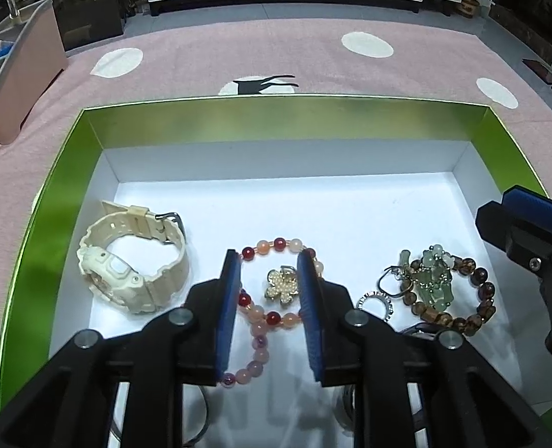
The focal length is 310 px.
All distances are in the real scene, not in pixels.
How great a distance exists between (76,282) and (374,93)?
0.305 meters

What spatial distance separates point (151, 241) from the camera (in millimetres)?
190

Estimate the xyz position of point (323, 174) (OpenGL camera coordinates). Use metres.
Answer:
(0.034, 0.035, -0.220)

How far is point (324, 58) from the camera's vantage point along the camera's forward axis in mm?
321

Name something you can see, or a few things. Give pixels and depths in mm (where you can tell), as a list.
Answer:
- small silver ring (376,304)
- cream watch (131,268)
- pink dotted cloth (419,70): 324 mm
- tray (28,263): 107 mm
- gold flower brooch (281,286): 170 mm

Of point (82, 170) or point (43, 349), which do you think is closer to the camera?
point (43, 349)

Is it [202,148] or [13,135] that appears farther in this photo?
[13,135]

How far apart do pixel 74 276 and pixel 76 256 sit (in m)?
0.011

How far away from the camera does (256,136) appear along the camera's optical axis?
18.5 centimetres

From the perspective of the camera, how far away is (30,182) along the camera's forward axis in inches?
8.27

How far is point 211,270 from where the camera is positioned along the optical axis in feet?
0.604

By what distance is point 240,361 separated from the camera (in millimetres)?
156

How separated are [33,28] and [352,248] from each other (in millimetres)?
398

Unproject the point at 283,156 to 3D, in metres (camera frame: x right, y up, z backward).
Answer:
(0.005, 0.044, -0.202)

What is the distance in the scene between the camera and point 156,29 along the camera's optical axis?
4.084ft

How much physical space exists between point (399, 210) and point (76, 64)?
1.355ft

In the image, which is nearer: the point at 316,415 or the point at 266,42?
the point at 316,415

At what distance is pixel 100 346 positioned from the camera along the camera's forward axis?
6.5cm
